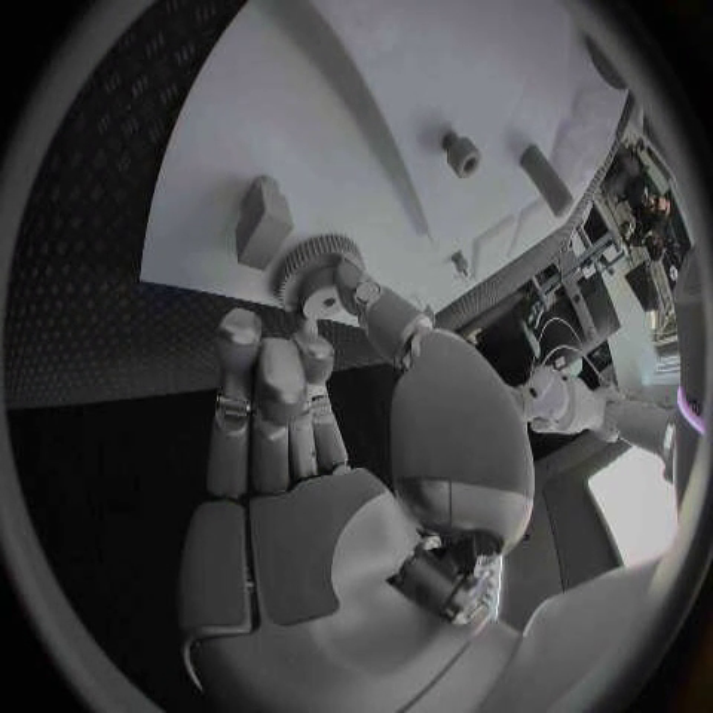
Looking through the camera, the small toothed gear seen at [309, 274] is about five inches away.
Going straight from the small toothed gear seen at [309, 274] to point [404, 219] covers three inches.
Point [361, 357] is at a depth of sixteen inches.
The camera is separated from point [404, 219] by five inches.
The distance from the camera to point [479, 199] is four inches.
